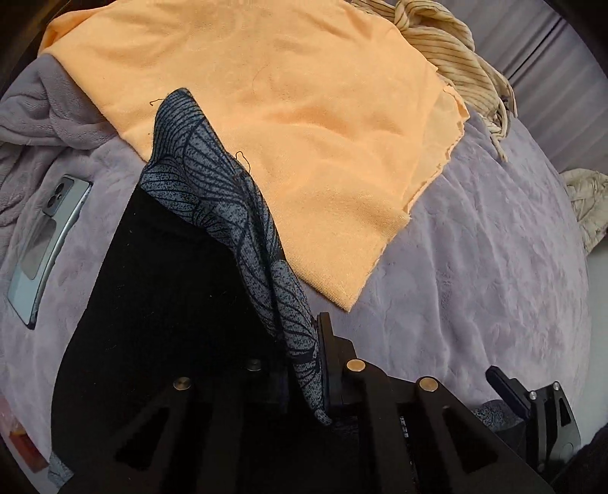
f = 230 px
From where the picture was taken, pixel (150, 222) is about 0.119 m away.
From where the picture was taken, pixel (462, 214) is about 0.194 m away.
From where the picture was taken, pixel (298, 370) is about 0.081 m away.
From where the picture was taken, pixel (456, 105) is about 0.276 m away.
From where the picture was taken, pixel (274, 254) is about 0.083 m away.
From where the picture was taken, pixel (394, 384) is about 0.074 m away.
